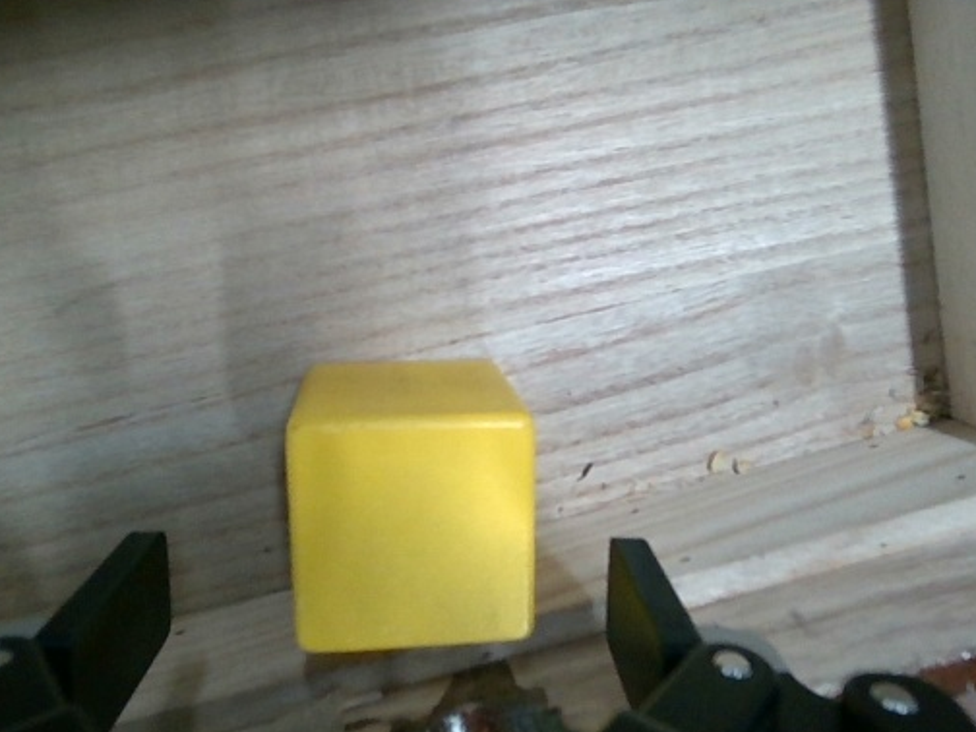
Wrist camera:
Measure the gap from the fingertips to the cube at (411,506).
2.5 centimetres.
